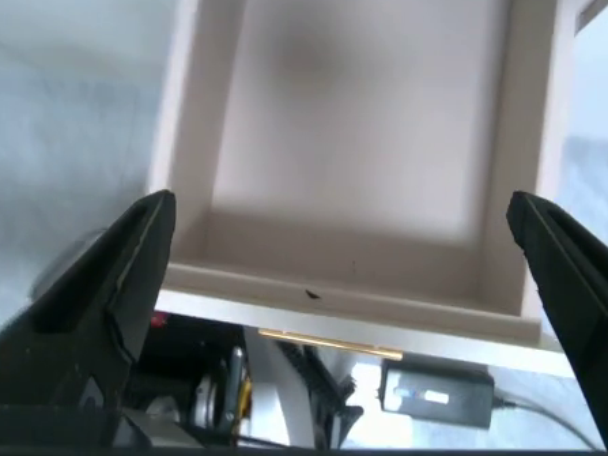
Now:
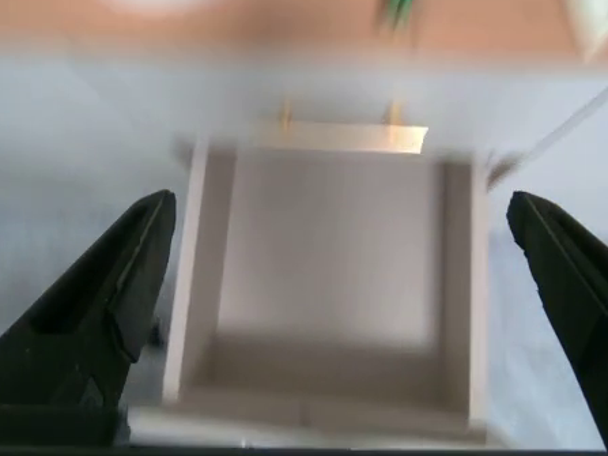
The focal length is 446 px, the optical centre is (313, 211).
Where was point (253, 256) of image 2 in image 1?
[259, 119]
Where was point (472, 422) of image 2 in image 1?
[525, 317]
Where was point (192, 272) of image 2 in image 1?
[176, 113]
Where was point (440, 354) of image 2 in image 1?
[479, 245]
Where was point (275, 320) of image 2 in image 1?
[282, 196]
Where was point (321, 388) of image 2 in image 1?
[333, 277]
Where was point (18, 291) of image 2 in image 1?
[6, 171]
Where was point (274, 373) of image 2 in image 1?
[278, 257]
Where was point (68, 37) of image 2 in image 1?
out of view
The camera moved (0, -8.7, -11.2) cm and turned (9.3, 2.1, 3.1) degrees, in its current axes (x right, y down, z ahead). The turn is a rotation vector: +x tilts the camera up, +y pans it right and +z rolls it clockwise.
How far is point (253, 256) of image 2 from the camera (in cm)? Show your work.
Match in image 1: (259, 119)
Lens distortion: small
Corrected for the turn = (259, 119) rotated by (-9.3, -2.1, -3.1) degrees = (241, 196)
Disparity in y = 196 − 256 = -60 px
Pixels from centre = 196 − 211 = -15 px
Depth = (focal length × move down − pixels from centre × move ahead) / disparity = (446 × (-8.7) − (-15) × (-11.2)) / (-60) = (-3880.2 − 168) / (-60) = -4048.2 / (-60) = 67.5 cm
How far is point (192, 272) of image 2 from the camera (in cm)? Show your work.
Match in image 1: (176, 113)
Lens distortion: small
Corrected for the turn = (176, 113) rotated by (-9.3, -2.1, -3.1) degrees = (158, 194)
Disparity in y = 194 − 272 = -78 px
Pixels from centre = 194 − 211 = -17 px
Depth = (focal length × move down − pixels from centre × move ahead) / disparity = (446 × (-8.7) − (-17) × (-11.2)) / (-78) = (-3880.2 − 190.4) / (-78) = -4070.6 / (-78) = 52.2 cm
